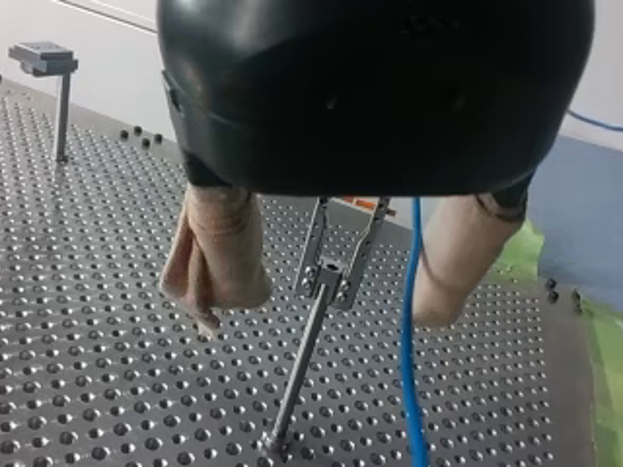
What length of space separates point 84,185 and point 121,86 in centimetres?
70.0

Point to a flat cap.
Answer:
(45, 57)

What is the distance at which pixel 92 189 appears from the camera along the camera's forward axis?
0.578 m

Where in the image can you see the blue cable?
(407, 341)

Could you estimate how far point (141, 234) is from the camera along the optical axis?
1.723 ft

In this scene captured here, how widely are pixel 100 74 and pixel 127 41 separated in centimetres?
9.1

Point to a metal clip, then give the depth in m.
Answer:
(331,279), 0.296 m

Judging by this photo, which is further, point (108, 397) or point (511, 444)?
point (511, 444)

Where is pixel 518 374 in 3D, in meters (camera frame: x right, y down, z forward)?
(0.169, 0.115, 0.480)

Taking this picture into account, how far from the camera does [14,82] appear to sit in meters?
0.788

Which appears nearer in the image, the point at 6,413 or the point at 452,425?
the point at 6,413

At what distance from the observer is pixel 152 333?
0.409 metres

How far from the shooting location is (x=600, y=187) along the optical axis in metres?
0.934

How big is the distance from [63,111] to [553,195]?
685 mm

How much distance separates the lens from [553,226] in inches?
32.41

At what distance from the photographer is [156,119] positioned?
122.4cm

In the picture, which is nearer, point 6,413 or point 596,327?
point 6,413

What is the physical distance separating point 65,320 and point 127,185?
0.236m

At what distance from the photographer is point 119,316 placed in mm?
416

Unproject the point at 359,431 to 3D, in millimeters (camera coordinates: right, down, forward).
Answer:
(31, 126, 375)
